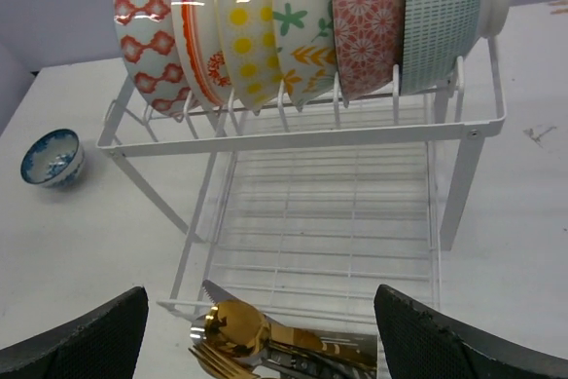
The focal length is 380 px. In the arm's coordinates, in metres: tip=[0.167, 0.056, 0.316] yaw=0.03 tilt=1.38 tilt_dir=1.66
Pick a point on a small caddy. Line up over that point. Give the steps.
Small caddy: at (336, 359)
Going straight down, the gripper lands at: (335, 373)
Gap right in the image ≈ 0.001 m
Gap up in the image ≈ 0.013 m
Image right, in the arm's axes = (cos(yaw), sin(yaw)) = (cos(0.03), sin(0.03)) = (1.000, 0.030)
Image up, in the arm's axes = (-sin(yaw), cos(yaw)) = (-0.030, 1.000)
Move = gap right × image right + gap up × image up = 0.001 × (1.000, 0.030) + 0.013 × (-0.030, 1.000) = (0.001, 0.013) m
Goal = tip + move = (0.167, 0.056) + (0.001, 0.013) = (0.168, 0.069) m
Length of the move = √(0.001² + 0.013²) = 0.013 m
Lined up before moving (within 0.02 m)? 0.013 < 0.02, so yes
